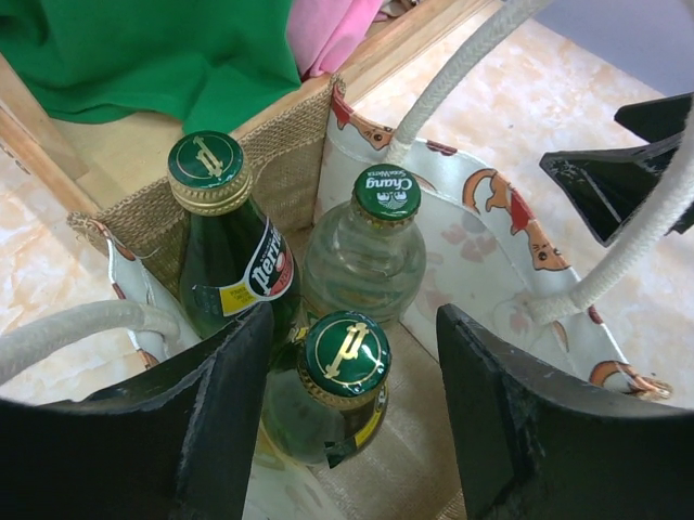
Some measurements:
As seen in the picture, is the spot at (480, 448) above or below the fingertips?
below
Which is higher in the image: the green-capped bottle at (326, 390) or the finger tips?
the finger tips
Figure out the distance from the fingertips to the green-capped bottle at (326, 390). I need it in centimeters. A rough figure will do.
4 cm
